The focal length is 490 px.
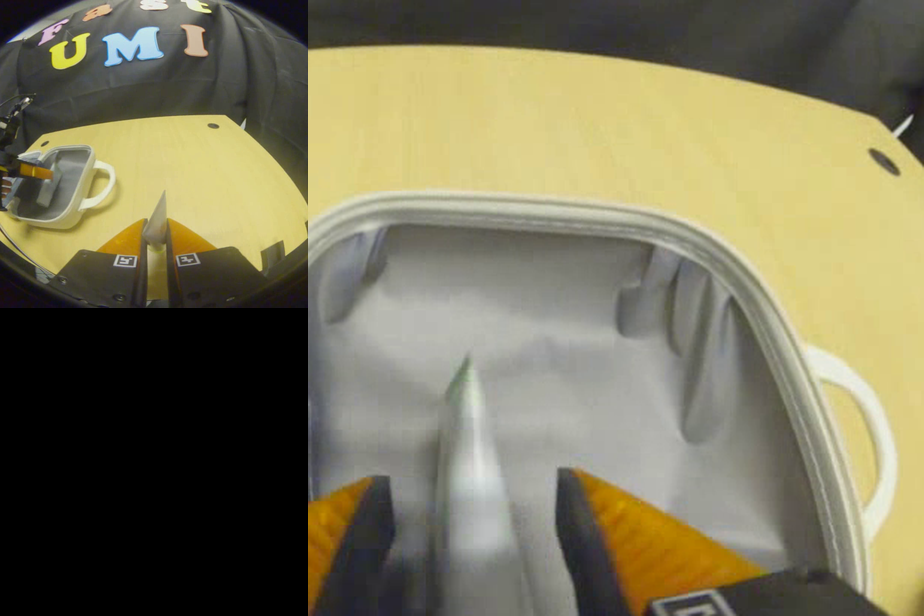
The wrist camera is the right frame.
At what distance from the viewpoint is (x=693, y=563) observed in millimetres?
91

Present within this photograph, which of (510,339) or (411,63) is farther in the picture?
(411,63)

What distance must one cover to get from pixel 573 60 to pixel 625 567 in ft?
1.753

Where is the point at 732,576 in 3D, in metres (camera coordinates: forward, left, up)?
(0.084, -0.030, -0.063)

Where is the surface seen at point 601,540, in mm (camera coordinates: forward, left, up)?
(102, -1, -63)

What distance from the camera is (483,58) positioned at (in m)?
0.419

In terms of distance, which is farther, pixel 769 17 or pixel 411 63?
pixel 769 17

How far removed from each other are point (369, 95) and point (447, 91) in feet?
0.233

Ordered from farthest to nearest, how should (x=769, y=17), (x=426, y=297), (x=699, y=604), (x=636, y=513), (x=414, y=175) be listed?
(x=769, y=17), (x=414, y=175), (x=426, y=297), (x=636, y=513), (x=699, y=604)

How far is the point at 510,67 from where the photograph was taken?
1.373 ft

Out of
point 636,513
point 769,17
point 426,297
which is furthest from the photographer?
point 769,17

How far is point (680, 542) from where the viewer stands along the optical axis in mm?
100

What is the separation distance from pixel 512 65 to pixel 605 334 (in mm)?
362

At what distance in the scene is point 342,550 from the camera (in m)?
0.080

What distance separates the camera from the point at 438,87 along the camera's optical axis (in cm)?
36.4

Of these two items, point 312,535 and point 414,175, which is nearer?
point 312,535

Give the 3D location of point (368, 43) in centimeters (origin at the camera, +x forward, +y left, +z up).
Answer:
(51.6, 33.1, 44.3)

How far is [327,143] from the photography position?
0.928 ft

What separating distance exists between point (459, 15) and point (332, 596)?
73.2 centimetres

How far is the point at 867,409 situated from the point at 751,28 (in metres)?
0.627

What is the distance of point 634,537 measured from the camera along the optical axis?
0.104 m

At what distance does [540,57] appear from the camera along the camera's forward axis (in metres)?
0.451

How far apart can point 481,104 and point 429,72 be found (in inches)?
3.35
